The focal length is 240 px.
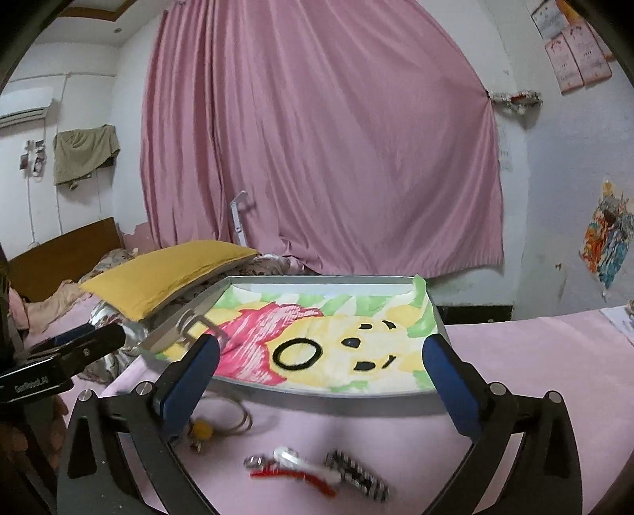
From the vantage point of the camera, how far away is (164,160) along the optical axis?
4.681ft

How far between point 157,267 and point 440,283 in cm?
138.1

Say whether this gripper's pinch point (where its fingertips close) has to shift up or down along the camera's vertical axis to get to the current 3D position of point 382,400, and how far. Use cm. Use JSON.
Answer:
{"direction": "down", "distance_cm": 6.6}

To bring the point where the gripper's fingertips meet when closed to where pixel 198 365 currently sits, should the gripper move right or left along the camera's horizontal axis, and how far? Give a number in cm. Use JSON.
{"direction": "left", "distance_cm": 5.0}

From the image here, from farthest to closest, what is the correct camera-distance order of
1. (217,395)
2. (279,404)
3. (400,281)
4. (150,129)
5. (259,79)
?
(150,129) → (259,79) → (400,281) → (217,395) → (279,404)

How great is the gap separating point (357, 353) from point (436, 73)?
1.368 meters

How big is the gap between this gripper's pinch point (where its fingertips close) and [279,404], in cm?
10.9

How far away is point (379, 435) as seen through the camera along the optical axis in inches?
6.33

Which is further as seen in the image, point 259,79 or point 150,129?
point 150,129

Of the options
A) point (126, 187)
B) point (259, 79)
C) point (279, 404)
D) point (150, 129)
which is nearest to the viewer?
point (279, 404)

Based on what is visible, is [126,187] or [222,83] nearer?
[222,83]

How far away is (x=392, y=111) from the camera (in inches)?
39.30

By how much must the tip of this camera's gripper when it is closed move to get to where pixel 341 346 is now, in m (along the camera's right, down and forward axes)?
(0.026, 0.057, 0.145)

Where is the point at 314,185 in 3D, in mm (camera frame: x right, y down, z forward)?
(-21, -446, 1280)

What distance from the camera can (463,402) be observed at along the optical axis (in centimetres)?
6.4

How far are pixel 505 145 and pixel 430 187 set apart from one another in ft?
1.853

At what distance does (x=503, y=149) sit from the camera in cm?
92.9

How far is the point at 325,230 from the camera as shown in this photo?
137.3 cm

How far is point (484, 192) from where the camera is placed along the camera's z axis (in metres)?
1.022

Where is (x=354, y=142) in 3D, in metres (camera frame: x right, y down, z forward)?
(0.180, -0.638, 1.117)

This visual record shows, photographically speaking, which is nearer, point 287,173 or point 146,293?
point 146,293

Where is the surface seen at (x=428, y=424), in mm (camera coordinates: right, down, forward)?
(94, 134, 160)

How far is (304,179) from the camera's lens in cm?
128.6

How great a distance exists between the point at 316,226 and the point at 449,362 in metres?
1.318

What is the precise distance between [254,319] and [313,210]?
1073mm

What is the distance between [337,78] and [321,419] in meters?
1.374

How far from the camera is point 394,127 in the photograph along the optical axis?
3.376 feet
